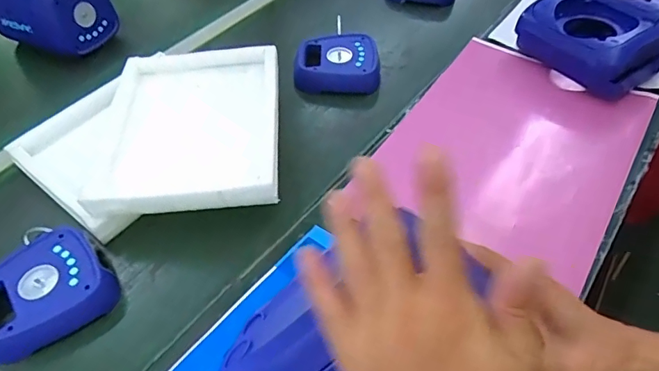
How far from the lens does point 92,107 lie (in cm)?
79.2

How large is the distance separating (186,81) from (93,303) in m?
0.407

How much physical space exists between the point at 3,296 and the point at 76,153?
0.259 meters

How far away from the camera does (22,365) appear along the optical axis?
0.589 m

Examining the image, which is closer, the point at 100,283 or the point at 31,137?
the point at 100,283

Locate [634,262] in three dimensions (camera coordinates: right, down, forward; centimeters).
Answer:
(94.4, 24.0, 139.7)

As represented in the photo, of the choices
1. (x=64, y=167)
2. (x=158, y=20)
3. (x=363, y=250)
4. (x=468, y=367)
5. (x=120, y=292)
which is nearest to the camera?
(x=468, y=367)

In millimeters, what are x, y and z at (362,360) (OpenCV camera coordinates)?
(17, 88, 226)

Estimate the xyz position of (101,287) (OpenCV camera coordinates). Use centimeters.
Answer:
(-31.2, 14.0, 61.8)

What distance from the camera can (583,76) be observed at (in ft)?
2.648

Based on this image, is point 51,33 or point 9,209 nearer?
point 9,209

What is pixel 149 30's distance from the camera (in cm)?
212.7

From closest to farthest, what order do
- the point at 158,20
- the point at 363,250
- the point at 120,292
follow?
the point at 363,250 < the point at 120,292 < the point at 158,20

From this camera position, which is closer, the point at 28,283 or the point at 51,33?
the point at 28,283

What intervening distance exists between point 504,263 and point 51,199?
71.2cm

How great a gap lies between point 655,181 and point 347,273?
1400mm

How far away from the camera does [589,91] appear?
2.715 ft

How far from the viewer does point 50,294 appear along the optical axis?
0.603 metres

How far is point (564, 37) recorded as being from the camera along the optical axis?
2.629ft

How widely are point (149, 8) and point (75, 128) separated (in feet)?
4.913

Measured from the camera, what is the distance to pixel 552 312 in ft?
0.939

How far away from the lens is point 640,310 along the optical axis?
1.402m

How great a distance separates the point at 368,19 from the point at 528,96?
1031 mm
